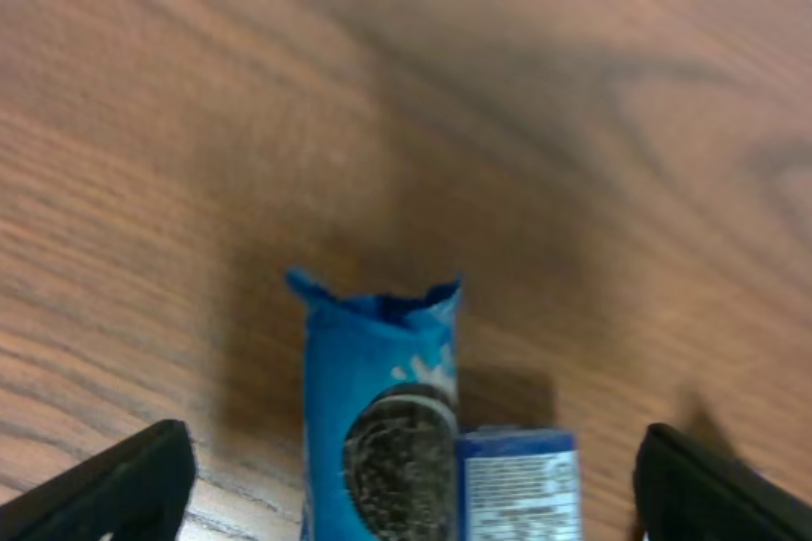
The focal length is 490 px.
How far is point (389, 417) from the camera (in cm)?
12.2
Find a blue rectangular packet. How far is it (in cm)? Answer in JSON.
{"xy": [381, 374], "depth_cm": 12.4}
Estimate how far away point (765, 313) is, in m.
0.196
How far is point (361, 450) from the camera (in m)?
0.121
